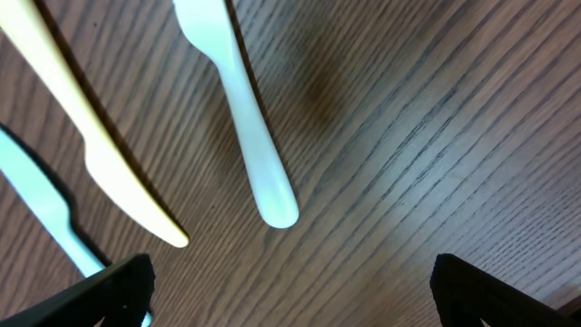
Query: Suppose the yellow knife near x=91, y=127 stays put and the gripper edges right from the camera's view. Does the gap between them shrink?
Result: no
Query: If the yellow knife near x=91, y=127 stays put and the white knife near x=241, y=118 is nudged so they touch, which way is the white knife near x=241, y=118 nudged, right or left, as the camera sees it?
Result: left
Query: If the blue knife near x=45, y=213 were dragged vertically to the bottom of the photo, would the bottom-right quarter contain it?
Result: no
